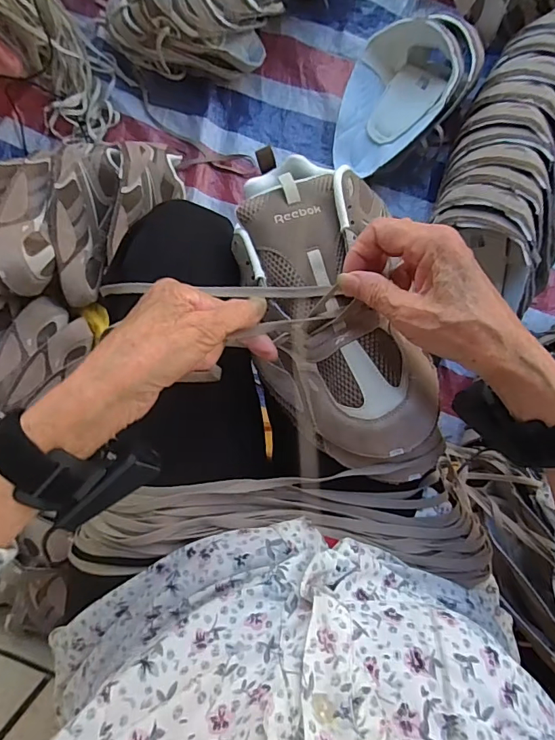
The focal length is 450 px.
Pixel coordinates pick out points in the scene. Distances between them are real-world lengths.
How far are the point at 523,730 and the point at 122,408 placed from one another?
270 mm

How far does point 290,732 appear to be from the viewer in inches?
7.99

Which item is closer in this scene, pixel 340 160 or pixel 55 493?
pixel 55 493

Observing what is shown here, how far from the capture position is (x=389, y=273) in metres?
0.352

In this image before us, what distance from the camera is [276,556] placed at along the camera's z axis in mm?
324

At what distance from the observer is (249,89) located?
0.838 metres

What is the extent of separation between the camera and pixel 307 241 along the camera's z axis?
346 millimetres

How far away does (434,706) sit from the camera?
0.220 metres

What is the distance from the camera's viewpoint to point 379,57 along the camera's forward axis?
0.755m

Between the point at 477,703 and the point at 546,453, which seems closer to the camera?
the point at 477,703

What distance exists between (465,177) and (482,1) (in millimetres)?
326

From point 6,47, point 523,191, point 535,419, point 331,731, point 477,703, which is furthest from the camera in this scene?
point 6,47

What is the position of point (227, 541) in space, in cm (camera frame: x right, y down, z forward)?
(-3.6, 12.6, 33.4)

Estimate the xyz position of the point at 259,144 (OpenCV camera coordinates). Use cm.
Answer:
(-3.4, -42.6, 83.6)

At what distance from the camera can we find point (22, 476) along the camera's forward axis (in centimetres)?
24.3

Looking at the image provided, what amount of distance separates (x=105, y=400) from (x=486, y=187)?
0.659m

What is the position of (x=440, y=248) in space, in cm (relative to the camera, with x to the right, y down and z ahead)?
(9.8, -7.4, 26.7)

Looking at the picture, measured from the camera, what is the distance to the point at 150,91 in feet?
2.793

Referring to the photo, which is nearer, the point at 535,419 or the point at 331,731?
the point at 331,731

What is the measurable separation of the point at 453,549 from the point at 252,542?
165 millimetres

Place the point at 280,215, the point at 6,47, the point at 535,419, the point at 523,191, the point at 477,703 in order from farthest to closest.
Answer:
the point at 6,47, the point at 523,191, the point at 280,215, the point at 535,419, the point at 477,703

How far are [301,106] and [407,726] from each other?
90.9 cm

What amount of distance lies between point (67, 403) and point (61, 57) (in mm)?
843
